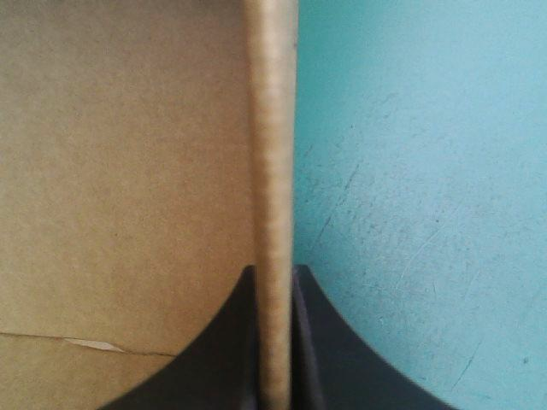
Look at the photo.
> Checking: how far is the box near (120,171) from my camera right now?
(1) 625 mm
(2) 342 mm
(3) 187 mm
3
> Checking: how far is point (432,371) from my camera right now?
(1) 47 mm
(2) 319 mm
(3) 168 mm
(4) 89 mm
2
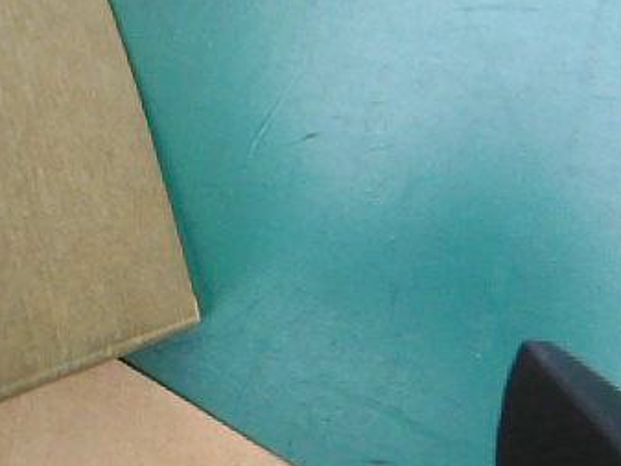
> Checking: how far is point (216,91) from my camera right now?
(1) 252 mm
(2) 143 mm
1
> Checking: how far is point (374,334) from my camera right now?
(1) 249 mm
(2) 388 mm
1
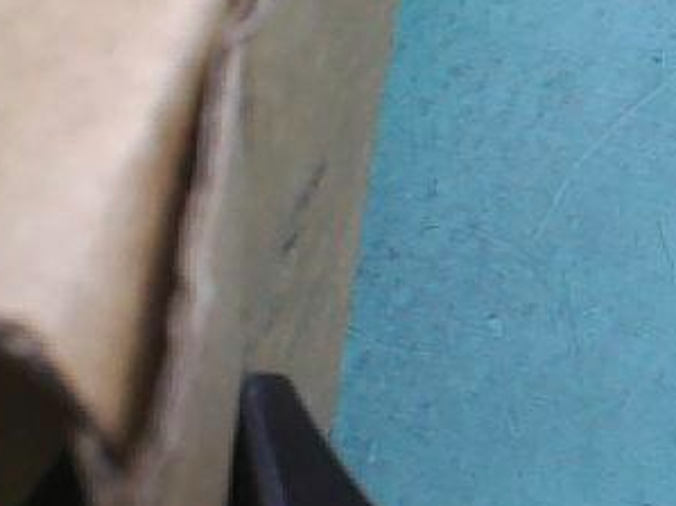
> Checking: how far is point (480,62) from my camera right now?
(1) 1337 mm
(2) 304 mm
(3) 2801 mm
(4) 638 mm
2
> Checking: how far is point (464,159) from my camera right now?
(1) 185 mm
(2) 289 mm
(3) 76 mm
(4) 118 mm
2
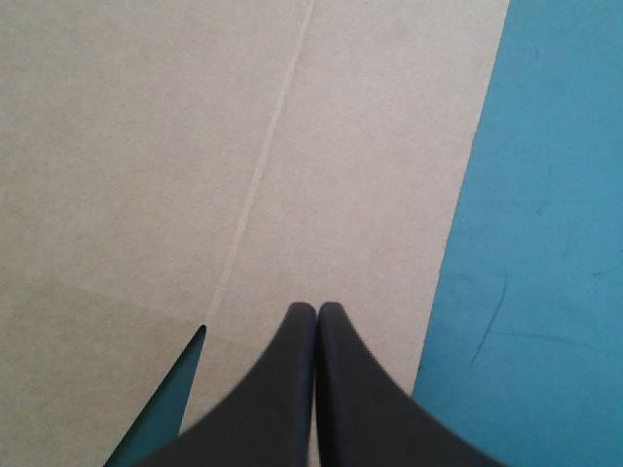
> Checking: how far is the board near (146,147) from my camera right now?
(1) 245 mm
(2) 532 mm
1
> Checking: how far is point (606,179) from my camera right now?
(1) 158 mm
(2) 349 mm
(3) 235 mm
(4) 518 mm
3
